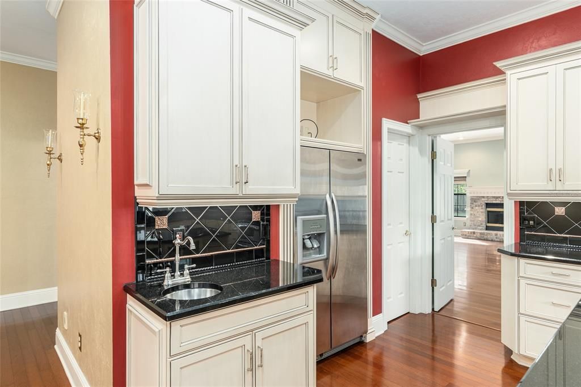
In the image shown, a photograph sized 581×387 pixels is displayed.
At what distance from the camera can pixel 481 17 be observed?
3.40 m

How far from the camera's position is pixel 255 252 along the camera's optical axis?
259 cm

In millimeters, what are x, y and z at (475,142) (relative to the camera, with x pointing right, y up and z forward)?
(5472, 1521, 10172)

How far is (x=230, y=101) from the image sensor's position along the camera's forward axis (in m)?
1.97

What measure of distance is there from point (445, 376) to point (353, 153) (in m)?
1.93

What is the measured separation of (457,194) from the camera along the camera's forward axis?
36.4ft

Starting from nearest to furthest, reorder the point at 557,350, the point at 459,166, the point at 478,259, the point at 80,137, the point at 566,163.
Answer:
the point at 557,350 → the point at 80,137 → the point at 566,163 → the point at 478,259 → the point at 459,166

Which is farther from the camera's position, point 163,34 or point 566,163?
point 566,163

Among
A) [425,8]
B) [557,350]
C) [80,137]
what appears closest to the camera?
[557,350]

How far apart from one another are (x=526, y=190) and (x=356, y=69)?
182cm

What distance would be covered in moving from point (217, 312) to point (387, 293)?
8.15 feet

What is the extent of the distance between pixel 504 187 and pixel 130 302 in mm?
3136

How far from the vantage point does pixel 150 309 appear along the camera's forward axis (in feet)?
5.38

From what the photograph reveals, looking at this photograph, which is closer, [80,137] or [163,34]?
[163,34]

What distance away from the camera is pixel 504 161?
3205mm

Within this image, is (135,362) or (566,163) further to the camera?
(566,163)

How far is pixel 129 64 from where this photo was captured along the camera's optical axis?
6.37 ft

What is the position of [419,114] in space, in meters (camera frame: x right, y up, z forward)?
(1.54, 0.94, 4.09)

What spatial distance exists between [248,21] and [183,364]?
189 cm

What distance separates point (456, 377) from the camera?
2611 mm

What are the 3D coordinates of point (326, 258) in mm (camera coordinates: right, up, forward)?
(300, -541, 2859)

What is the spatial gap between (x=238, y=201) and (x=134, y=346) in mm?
958

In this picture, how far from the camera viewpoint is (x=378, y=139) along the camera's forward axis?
3.51 metres
